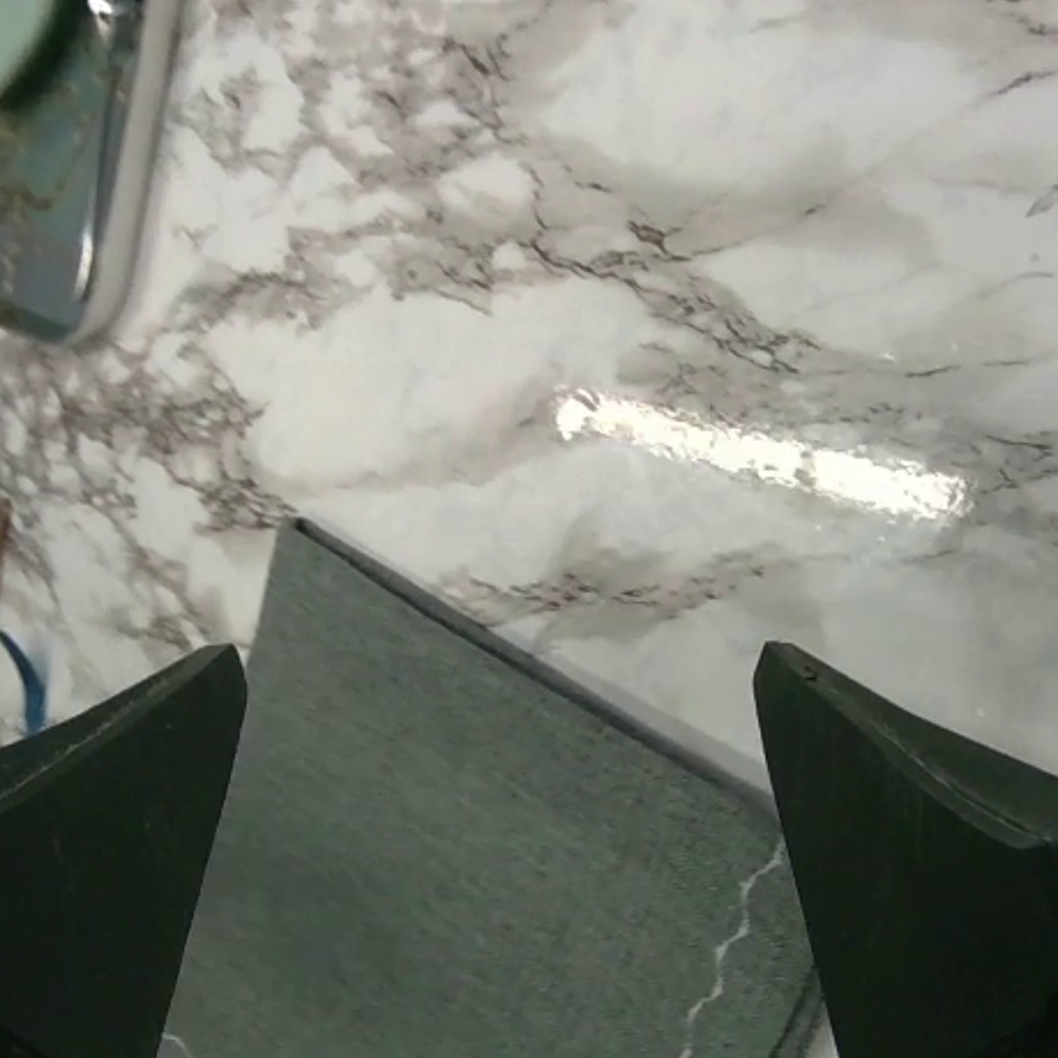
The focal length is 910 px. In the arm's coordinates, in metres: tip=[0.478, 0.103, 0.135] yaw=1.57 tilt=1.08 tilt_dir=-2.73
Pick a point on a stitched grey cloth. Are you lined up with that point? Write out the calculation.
Stitched grey cloth: at (475, 888)
Going straight down, the gripper lands at: (769, 641)
Gap right in the image: about -0.106 m
Gap up in the image: about -0.083 m
Image right, in the arm's axes = (cos(yaw), sin(yaw)) = (cos(1.57), sin(1.57)) = (0.001, 1.000)
Image up, in the arm's axes = (-sin(yaw), cos(yaw)) = (-1.000, 0.001)
Move = gap right * image right + gap up * image up = -0.106 * (0.001, 1.000) + (-0.083) * (-1.000, 0.001) = (0.083, -0.106) m
Goal = tip + move = (0.478, 0.103) + (0.083, -0.106) = (0.561, -0.003) m
Length of the move = sqrt(0.083^2 + (-0.106)^2) = 0.135 m
Lined up (within 0.02 m)? 0.135 >= 0.02, so no
